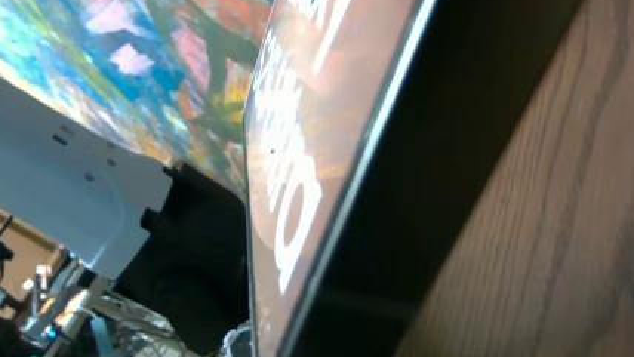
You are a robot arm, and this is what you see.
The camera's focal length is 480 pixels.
What's the range from the camera to the spot at (30, 68)? A rough figure will do.
5 feet.
distance from camera to the spot at (190, 80)? A rough figure will do.
4 feet.
distance from the spot at (582, 342) to the spot at (33, 18)? A rough figure will do.
5 feet.
